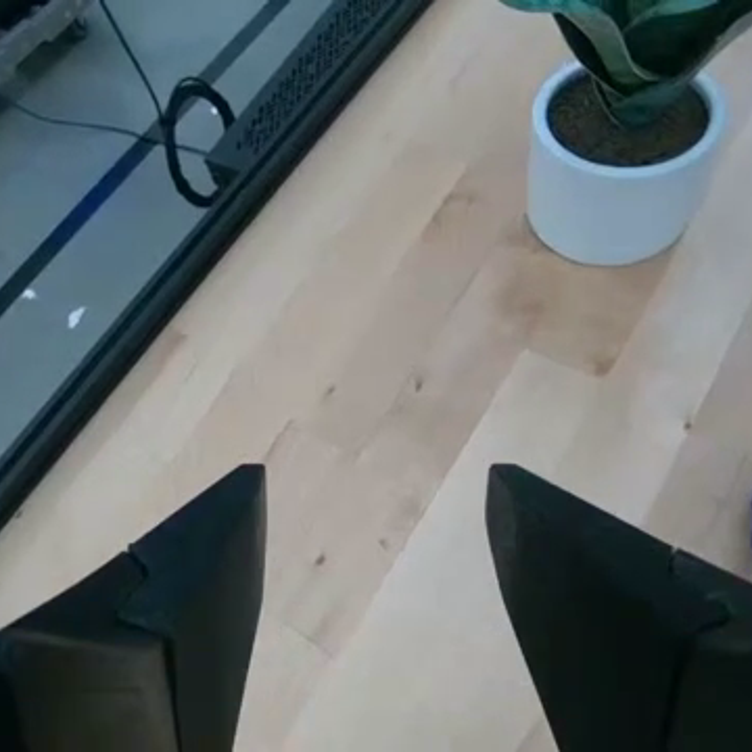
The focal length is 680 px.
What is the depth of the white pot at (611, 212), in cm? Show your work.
Real span ≈ 8.9 cm
Opposite edges: (532, 159), (709, 176)
Apparent span = √((709 − 532)² + (176 − 159)²) = 178 px
Depth = focal length × real span ÷ apparent span = 680 × 8.9 ÷ 178 = 34.0 cm
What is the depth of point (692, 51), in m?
0.276
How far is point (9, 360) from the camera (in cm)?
169.8
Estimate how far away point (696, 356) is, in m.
0.356
